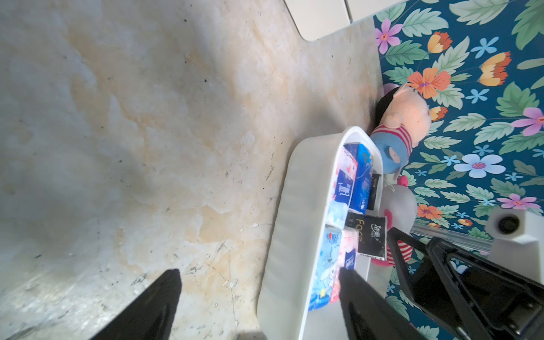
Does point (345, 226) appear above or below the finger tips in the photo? above
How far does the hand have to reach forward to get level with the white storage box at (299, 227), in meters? 0.078 meters
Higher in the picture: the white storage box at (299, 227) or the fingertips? the white storage box at (299, 227)
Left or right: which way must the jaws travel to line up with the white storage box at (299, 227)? right
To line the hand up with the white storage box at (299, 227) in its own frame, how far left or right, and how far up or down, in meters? right 0.033 meters, down 0.040 meters
